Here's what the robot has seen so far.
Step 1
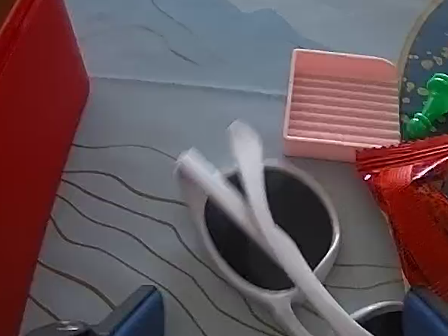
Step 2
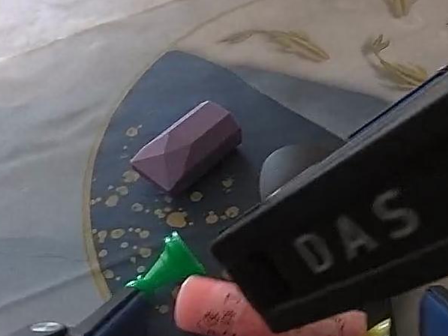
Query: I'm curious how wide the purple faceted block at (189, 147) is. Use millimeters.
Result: 21 mm
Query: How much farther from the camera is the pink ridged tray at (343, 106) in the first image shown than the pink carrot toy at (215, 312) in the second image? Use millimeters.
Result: 51 mm
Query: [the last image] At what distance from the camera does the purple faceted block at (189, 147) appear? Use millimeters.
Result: 192 mm
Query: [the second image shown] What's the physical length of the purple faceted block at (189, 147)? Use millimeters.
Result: 38 mm
